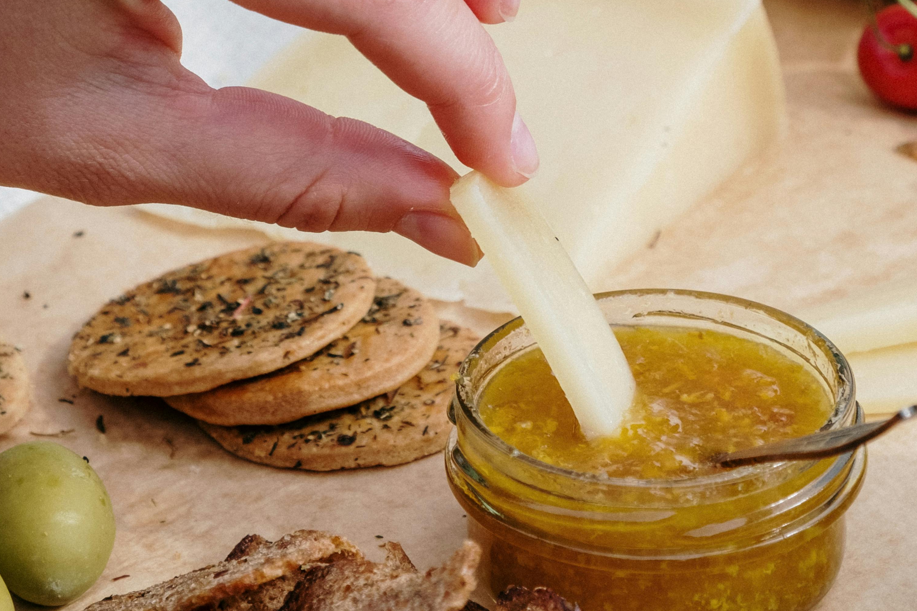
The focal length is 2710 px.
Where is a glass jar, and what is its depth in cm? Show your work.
Position in the image: (661, 525)
Endpoints: (455, 495), (847, 510)
Span in pixels = √((847 − 455)² + (510 − 495)²) = 392 px
Actual span ≈ 6.8 cm
Distance from the camera = focal length × actual span ÷ span in pixels = 2710 × 6.8 ÷ 392 = 47.0 cm
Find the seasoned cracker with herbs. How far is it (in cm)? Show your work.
Position in the image: (222, 320)
Endpoints: (69, 365), (370, 278)
Span in pixels = √((370 − 69)² + (365 − 278)²) = 313 px
Actual span ≈ 6.3 cm
Distance from the camera = focal length × actual span ÷ span in pixels = 2710 × 6.3 ÷ 313 = 54.5 cm
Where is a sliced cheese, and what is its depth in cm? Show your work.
Position in the image: (586, 107)
Endpoints: (182, 215), (775, 67)
Span in pixels = √((775 − 182)² + (215 − 67)²) = 611 px
Actual span ≈ 13.9 cm
Distance from the camera = focal length × actual span ÷ span in pixels = 2710 × 13.9 ÷ 611 = 61.7 cm
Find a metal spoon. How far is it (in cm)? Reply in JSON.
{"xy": [815, 442], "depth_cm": 46.5}
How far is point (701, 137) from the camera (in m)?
0.606
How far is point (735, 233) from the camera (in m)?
0.601
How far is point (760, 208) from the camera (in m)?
0.610
